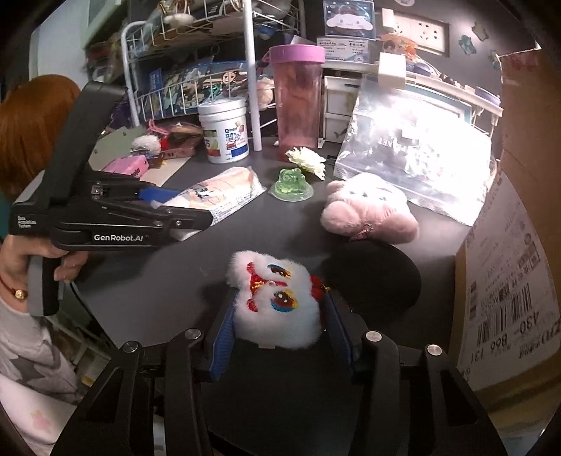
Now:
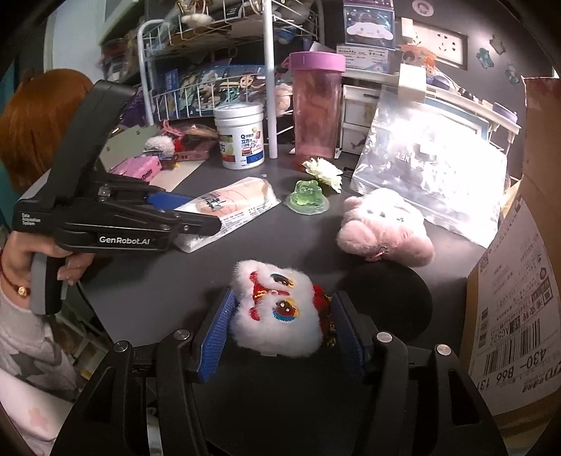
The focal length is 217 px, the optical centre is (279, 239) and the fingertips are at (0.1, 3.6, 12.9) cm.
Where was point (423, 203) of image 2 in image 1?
[407, 186]
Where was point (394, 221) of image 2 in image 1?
[376, 200]
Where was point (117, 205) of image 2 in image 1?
[109, 202]
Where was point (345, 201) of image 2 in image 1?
[328, 185]
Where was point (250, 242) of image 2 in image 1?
[239, 230]
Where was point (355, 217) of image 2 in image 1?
[338, 198]
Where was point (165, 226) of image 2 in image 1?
[158, 222]
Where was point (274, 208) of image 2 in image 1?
[260, 196]
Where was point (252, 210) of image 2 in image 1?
[239, 199]
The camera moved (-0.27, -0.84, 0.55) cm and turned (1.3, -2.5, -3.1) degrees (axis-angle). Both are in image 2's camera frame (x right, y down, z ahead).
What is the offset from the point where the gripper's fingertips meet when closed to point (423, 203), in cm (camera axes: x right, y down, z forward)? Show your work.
Match in image 1: (407, 186)
Lens distortion: too large to triangulate
Estimated depth ≈ 21.7 cm
Right of the camera ≈ 17.3 cm
Down from the camera ≈ -4.3 cm
Offset = (right, down, depth) − fingertips = (17.3, -4.3, 21.7) − (0.1, 3.6, 12.9) = (17.2, -7.9, 8.8) cm
Would closing now pinch that exact spot? no
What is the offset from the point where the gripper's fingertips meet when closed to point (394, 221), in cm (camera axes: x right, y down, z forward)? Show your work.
Match in image 1: (376, 200)
Lens distortion: large, but it has little effect on this depth
Without the rotation = (376, 200) rotated by (-1.3, 2.5, 3.1) degrees = (389, 210)
Shift in y = 210 − 221 = -11 px
Pixels from centre = 210 − 239 = -29 px
Depth = (focal length × move down − pixels from centre × move ahead) / shift = (217 × (-0.84) − (-29) × 0.55) / (-11) = (-182.28 − (-15.95)) / (-11) = -166.33 / (-11) = 15.1 cm
Right of the camera ≈ 8.9 cm
Down from the camera ≈ -1.4 cm
Offset = (right, down, depth) − fingertips = (8.9, -1.4, 15.1) − (0.1, 3.6, 12.9) = (8.8, -5.0, 2.2) cm
Would closing now pinch that exact spot? no
